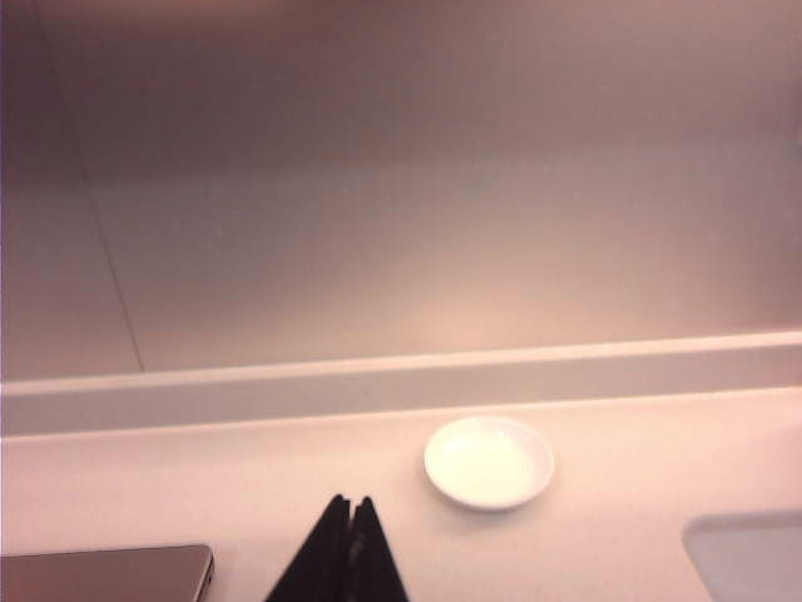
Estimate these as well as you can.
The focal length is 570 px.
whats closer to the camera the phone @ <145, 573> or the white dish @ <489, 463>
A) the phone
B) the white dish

A) the phone

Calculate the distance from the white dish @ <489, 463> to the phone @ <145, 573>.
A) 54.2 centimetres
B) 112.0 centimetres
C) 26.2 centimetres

C) 26.2 centimetres

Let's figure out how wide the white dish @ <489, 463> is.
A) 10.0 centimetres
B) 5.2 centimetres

A) 10.0 centimetres

